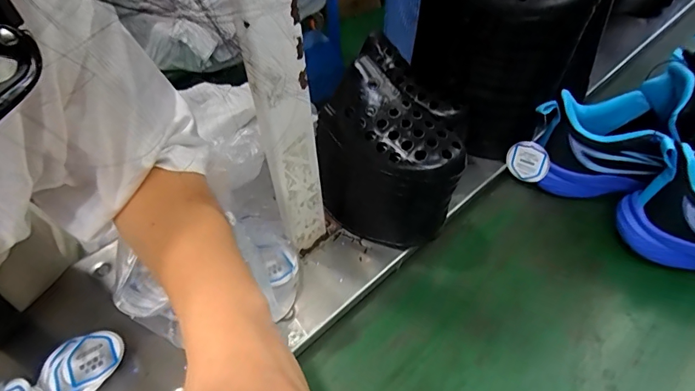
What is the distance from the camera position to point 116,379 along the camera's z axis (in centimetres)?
36.9

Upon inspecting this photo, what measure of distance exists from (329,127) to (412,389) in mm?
244

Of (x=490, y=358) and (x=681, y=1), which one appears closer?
(x=490, y=358)

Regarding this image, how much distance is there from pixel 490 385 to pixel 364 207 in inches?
7.51

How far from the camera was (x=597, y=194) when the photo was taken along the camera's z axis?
484 mm

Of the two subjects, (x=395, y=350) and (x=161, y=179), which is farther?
(x=395, y=350)

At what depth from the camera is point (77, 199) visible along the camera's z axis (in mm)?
294

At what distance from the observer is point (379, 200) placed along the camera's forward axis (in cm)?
40.0

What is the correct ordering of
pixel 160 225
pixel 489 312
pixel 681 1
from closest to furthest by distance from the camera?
pixel 160 225
pixel 489 312
pixel 681 1

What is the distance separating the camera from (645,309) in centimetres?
39.8

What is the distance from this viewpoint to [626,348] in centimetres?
37.3

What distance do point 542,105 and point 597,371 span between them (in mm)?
259

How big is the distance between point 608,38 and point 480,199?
1.398ft

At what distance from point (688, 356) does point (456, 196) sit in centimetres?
24.7

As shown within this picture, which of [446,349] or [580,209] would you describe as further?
[580,209]

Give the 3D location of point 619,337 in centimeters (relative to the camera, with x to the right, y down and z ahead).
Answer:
(24.3, 12.7, 38.0)

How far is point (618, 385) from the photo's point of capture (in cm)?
35.4

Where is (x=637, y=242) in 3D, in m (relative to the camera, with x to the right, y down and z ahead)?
(0.291, 0.048, 0.424)

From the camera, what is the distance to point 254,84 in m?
0.293

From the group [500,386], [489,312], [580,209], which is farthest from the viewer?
[580,209]

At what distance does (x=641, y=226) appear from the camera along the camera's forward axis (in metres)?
0.419

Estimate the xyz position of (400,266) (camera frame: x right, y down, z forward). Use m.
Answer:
(0.055, 0.074, 0.438)

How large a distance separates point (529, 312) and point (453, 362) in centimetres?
9.0
